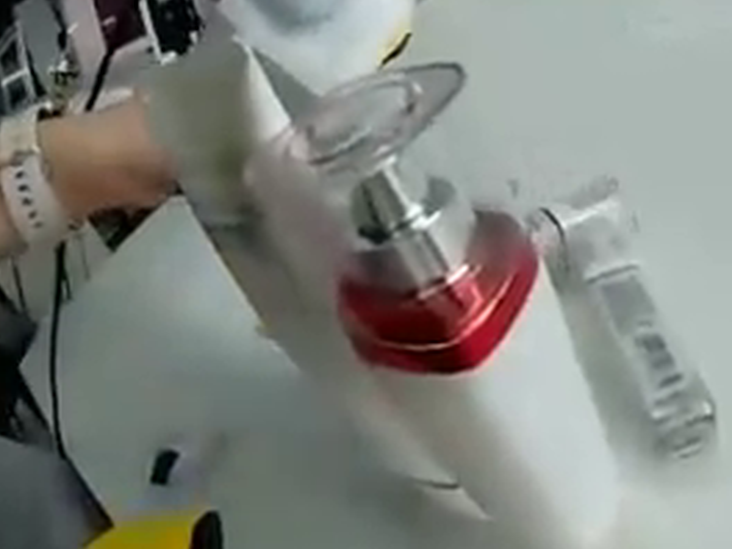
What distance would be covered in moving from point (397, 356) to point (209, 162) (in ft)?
0.208

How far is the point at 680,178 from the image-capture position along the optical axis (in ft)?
0.957

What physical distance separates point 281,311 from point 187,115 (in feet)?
0.188

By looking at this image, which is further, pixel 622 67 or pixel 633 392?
pixel 622 67

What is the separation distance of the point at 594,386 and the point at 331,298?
0.462 feet

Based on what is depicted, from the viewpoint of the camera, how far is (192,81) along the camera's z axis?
120mm

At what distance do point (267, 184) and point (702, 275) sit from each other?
20.9cm

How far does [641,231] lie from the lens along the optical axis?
277 millimetres

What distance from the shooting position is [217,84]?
0.376 ft

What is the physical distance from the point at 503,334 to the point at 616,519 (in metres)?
0.118

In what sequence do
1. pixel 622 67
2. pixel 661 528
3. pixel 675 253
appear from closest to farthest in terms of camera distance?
pixel 661 528 → pixel 675 253 → pixel 622 67

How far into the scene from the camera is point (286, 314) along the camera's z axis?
0.514 ft

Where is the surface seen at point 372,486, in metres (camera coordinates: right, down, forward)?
(-0.001, 0.092, 0.246)

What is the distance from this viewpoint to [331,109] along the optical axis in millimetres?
112

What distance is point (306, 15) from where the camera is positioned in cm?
19.1

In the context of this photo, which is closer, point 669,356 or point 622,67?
point 669,356

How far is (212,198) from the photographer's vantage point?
5.67 inches

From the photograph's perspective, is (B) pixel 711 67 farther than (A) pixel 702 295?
Yes

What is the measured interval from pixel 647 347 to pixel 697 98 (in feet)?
0.809

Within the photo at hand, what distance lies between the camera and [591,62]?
0.450 m

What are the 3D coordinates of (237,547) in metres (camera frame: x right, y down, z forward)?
(-0.070, 0.128, 0.257)

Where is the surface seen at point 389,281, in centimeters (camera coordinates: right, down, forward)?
(0.4, 0.1, 11.2)

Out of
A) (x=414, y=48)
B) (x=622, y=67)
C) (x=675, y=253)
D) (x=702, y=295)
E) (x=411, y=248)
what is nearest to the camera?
(x=411, y=248)
